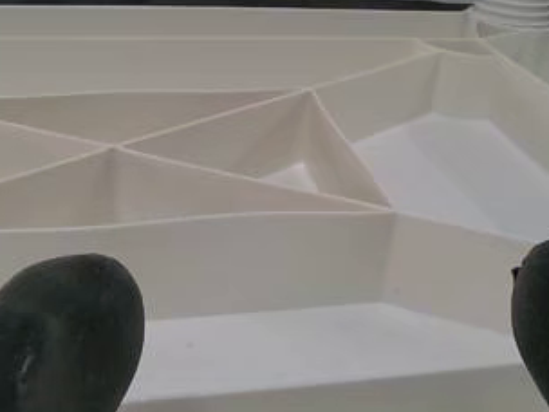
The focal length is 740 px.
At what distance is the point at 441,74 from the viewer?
365mm

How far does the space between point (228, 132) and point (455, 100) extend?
0.13 metres

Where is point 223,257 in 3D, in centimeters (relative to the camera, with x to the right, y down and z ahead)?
(-1.4, 1.4, 20.5)

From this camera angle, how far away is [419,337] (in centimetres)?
20.4

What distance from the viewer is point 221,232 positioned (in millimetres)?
204

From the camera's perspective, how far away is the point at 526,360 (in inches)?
3.96

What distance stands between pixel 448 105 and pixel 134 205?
182 millimetres

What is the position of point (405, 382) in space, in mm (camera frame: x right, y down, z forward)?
(27, 36, 151)

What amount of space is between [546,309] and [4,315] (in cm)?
6.6

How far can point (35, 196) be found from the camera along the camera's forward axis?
8.69 inches

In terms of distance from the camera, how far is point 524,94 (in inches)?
12.93

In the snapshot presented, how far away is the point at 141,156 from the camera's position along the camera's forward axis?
0.23m

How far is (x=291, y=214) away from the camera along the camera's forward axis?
0.671 ft

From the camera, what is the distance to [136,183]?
23.3cm

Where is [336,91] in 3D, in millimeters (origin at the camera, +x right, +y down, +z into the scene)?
(27, -49, 319)
